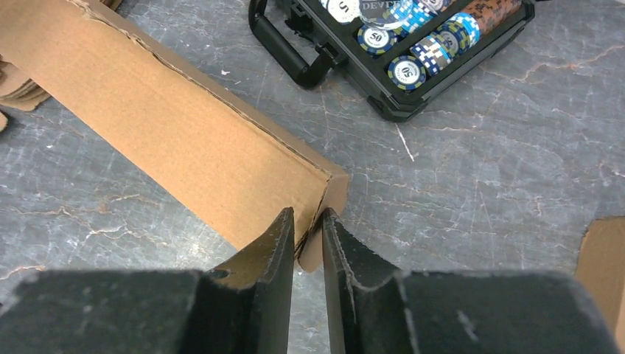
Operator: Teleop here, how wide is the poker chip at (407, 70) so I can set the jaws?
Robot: Maybe 3.9 cm.
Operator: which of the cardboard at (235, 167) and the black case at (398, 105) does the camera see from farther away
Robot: The black case lies farther out.
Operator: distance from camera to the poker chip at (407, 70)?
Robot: Maybe 33.7 cm.
